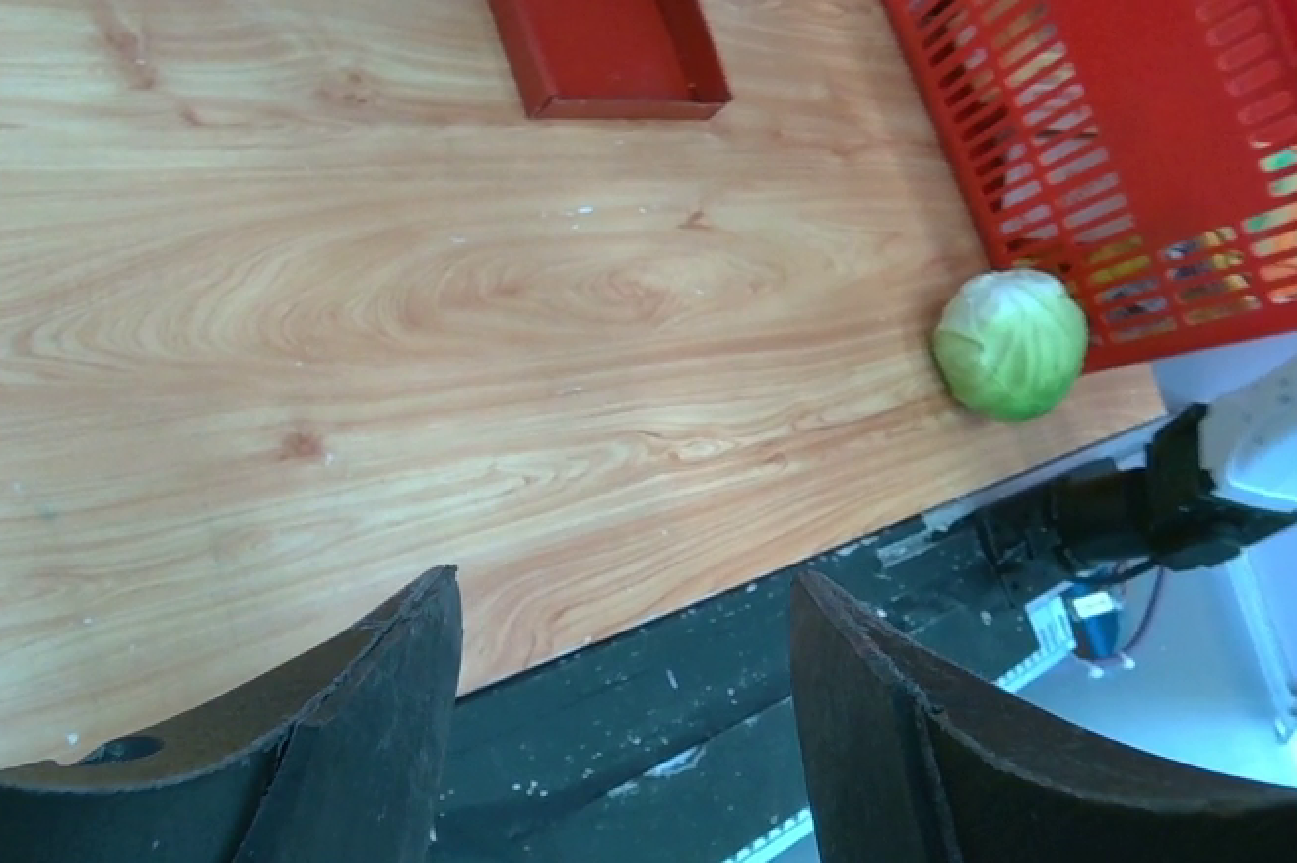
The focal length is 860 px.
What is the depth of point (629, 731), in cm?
39.1
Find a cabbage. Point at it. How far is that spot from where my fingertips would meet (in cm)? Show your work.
Where the fingertips would meet: pixel (623, 581), depth ≈ 14.9 cm
Cabbage: pixel (1008, 343), depth ≈ 53.2 cm
Ahead = object depth − fingertip depth = 53.2 − 14.9 = 38.3 cm
Right of the fingertips ≈ 23.7 cm
Down from the fingertips ≈ -10.4 cm
Distance = √(ahead² + right² + down²) = √(38.3² + 23.7² + (-10.4)²) = 46.2 cm
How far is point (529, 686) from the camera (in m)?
0.370
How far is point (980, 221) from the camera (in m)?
0.649
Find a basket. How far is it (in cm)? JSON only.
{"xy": [1199, 142], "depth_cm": 51.3}
